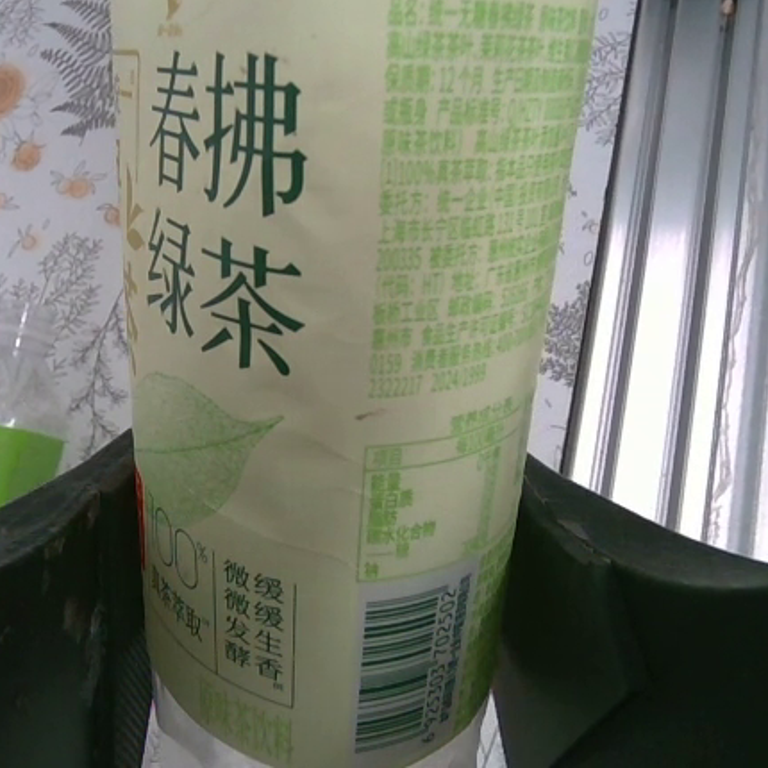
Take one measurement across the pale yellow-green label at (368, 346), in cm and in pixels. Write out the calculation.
Real span ~ 4.9 cm
Endpoints: (129, 328), (538, 360)
Span in pixels = sqrt((538 - 129)**2 + (360 - 328)**2) = 410 px
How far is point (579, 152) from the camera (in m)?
0.366
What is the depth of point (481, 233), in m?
0.068
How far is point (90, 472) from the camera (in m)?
0.108
